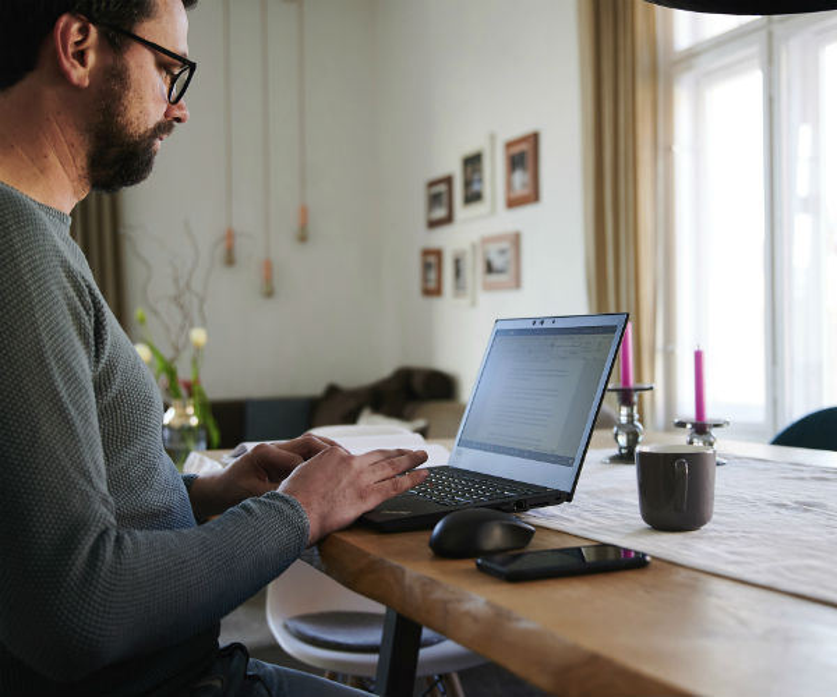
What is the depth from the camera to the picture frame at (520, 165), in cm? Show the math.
Edge pixels: (521, 135), (522, 206)
Real size across the view ≈ 34.0 cm
Apparent size = √((522 − 521)² + (206 − 135)²) = 71 px
Focal length ≈ 890 px
Distance from the camera = focal length × real size ÷ apparent size = 890 × 34.0 ÷ 71 = 426.2 cm
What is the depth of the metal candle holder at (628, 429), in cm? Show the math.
Edge pixels: (630, 386), (631, 463)
Real size across the view ≈ 13.7 cm
Apparent size = √((631 − 630)² + (463 − 386)²) = 77 px
Distance from the camera = focal length × real size ÷ apparent size = 890 × 13.7 ÷ 77 = 158.4 cm
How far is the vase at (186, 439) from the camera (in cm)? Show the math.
Edge pixels: (181, 399), (181, 470)
Real size across the view ≈ 24.2 cm
Apparent size = 470 − 399 = 71 px
Distance from the camera = focal length × real size ÷ apparent size = 890 × 24.2 ÷ 71 = 303.4 cm
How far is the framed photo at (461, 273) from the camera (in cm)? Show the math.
Edge pixels: (461, 248), (461, 299)
Real size across the view ≈ 28.1 cm
Apparent size = 299 − 248 = 51 px
Distance from the camera = focal length × real size ÷ apparent size = 890 × 28.1 ÷ 51 = 490.4 cm
